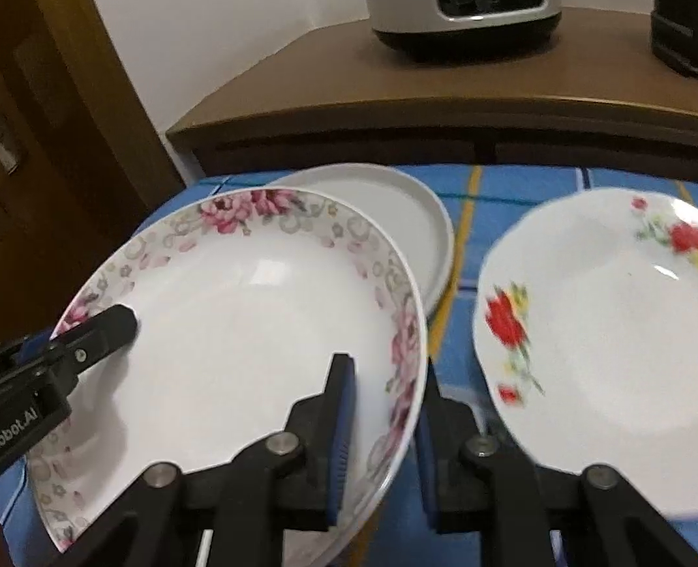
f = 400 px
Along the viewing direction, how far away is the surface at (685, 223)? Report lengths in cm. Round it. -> approx. 17 cm
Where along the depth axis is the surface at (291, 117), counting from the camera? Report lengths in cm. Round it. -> approx. 36 cm
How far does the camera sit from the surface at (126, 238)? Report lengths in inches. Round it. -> approx. 21 in
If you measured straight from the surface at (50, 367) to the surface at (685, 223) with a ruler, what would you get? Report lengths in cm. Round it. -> approx. 31 cm
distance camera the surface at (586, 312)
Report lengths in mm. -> approx. 175 mm
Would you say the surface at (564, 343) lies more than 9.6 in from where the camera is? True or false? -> false
